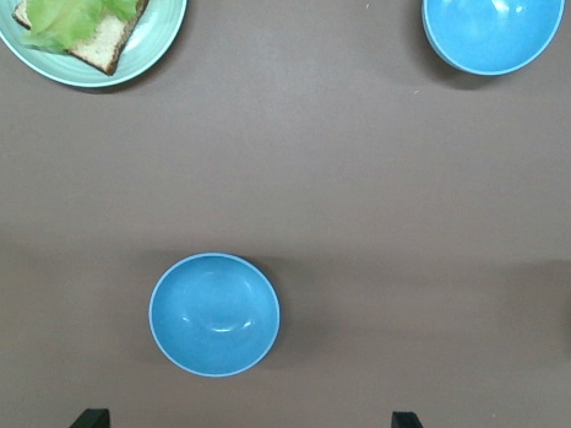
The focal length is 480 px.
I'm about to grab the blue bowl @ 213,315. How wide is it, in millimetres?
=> ~139 millimetres
